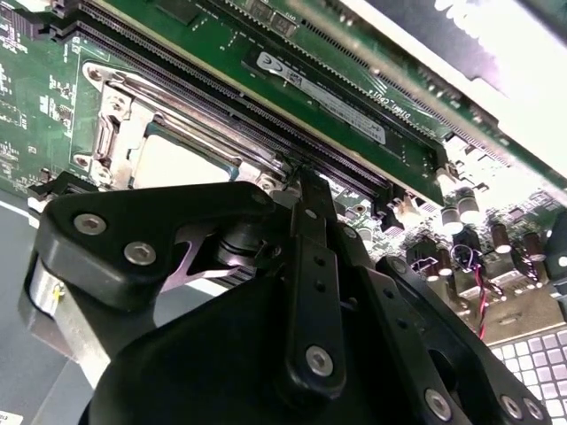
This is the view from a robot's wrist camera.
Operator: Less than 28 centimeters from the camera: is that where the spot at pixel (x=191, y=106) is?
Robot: yes
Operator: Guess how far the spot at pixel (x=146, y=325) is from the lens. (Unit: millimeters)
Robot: 74 millimeters
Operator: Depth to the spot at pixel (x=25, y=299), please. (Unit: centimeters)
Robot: 8.3 centimeters
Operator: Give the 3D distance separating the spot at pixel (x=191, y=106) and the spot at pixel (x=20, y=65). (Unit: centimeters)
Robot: 7.3 centimeters
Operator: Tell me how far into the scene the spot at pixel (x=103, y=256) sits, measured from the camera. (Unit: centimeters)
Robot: 7.0 centimeters
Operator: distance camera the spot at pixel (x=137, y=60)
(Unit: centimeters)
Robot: 12.7 centimeters
